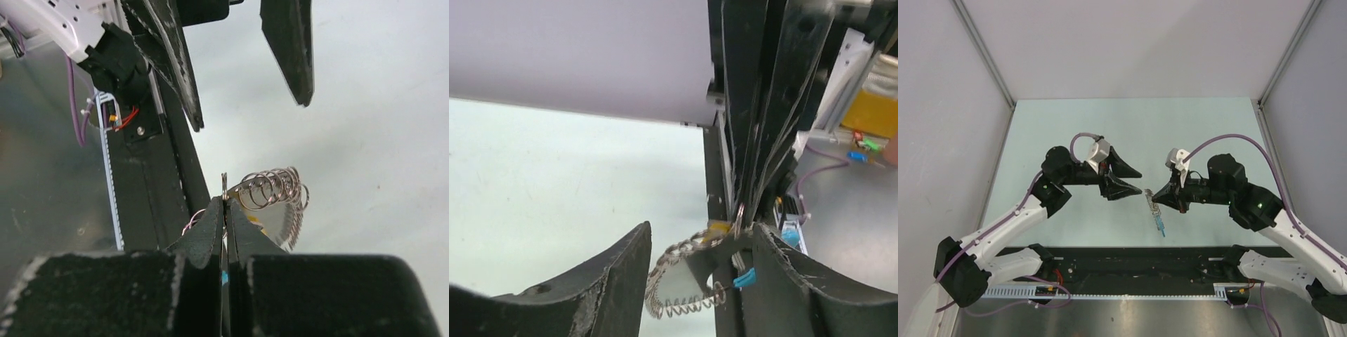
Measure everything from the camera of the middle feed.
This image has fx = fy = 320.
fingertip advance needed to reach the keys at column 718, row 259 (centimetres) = 1.4
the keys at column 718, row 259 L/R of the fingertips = right
